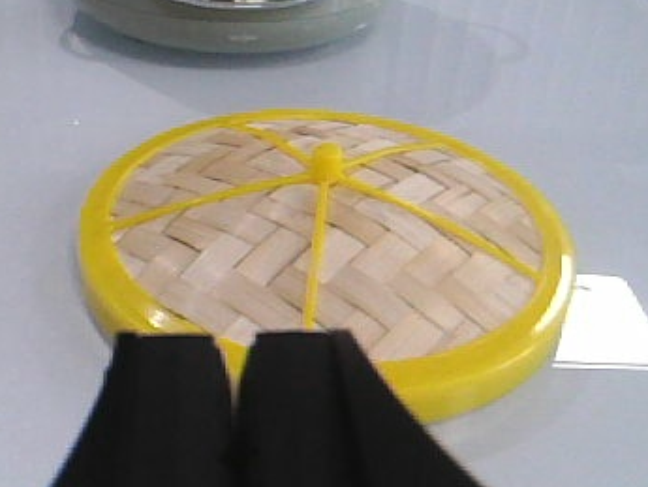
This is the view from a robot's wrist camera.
(1) Find the distance between the lid near (327, 241) and the point at (183, 66). Use centimeters. Return JSON.
Solution: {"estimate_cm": 26.0}
(2) If I'm looking through this camera, how far away is the lid near (327, 241)? Use centimeters. Return JSON.
Solution: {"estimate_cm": 38.2}
(3) The point at (314, 424) is how far from the point at (355, 177)? Use centimeters. Return JSON.
Solution: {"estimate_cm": 32.4}
